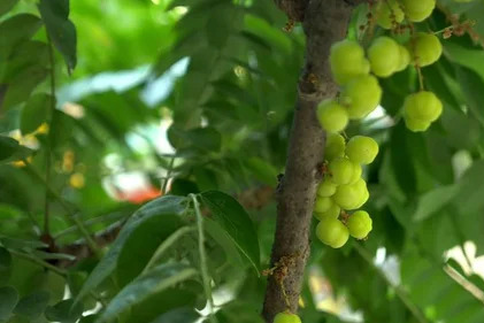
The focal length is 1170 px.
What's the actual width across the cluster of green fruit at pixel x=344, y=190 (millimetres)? 25mm
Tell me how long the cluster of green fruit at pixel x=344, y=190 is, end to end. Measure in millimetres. 53mm
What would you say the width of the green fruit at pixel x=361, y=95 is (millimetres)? 19mm
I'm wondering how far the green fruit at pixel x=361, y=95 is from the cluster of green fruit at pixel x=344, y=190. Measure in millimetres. 83mm
